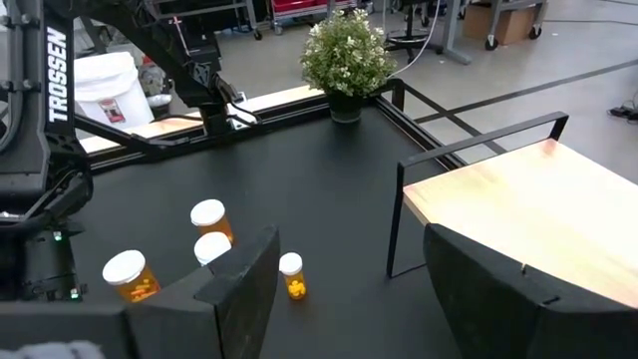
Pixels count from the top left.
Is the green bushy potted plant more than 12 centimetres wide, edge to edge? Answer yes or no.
Yes.
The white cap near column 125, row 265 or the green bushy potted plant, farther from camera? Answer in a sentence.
Of the white cap near column 125, row 265 and the green bushy potted plant, the one farther from the camera is the green bushy potted plant.
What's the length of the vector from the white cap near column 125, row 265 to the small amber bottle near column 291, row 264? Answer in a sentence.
Between the white cap near column 125, row 265 and the small amber bottle near column 291, row 264, the distance is 20.0 centimetres.
